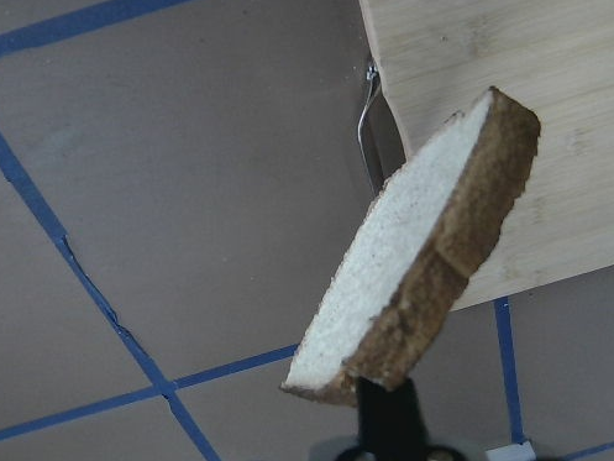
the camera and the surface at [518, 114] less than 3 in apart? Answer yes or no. no
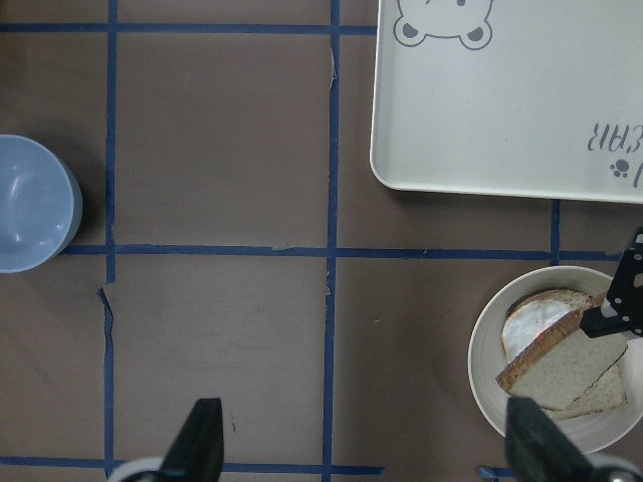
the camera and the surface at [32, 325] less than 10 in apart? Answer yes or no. no
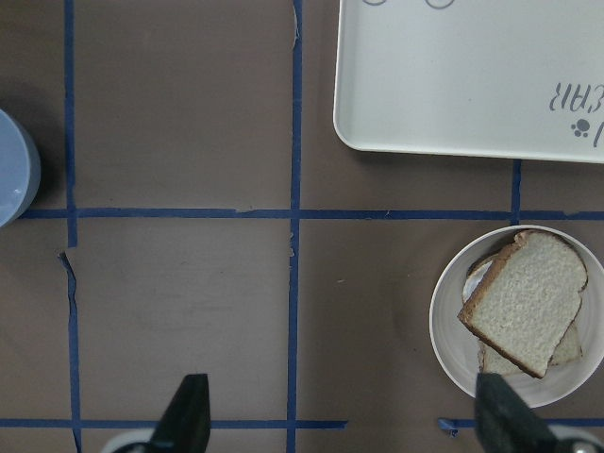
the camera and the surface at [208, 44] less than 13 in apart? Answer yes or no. no
